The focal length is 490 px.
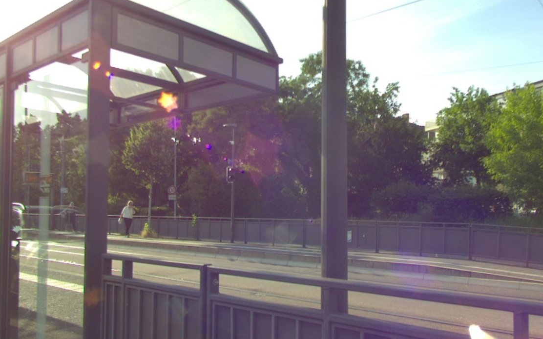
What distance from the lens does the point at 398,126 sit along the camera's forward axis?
33363 mm

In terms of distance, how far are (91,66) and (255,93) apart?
177 centimetres

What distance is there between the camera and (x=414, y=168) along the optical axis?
1226 inches

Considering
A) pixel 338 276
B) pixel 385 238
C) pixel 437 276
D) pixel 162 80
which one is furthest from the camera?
pixel 385 238

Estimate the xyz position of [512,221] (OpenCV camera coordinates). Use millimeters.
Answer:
(11100, 2317, 22225)

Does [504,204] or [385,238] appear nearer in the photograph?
[385,238]

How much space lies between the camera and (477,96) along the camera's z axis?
3235cm

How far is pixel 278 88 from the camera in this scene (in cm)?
444

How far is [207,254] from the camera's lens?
15.8 meters

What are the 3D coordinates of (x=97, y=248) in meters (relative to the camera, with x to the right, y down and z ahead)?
(-7.26, 3.20, 20.27)

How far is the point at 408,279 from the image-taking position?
1085cm

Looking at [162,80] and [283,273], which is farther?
[283,273]

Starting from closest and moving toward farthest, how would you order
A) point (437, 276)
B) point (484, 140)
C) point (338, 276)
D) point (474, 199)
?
1. point (437, 276)
2. point (338, 276)
3. point (474, 199)
4. point (484, 140)

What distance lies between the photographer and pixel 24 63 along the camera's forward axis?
380cm

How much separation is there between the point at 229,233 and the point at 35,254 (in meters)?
6.95

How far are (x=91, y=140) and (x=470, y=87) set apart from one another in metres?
33.3

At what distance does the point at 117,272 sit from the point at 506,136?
18834 mm

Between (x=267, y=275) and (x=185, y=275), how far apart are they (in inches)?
76.8

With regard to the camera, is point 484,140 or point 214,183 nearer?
point 484,140

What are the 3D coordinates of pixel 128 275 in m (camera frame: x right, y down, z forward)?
(-3.38, 2.43, 11.44)

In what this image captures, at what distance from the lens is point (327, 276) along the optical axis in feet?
38.6

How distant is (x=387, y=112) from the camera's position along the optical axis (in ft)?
132

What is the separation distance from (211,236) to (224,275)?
8337mm
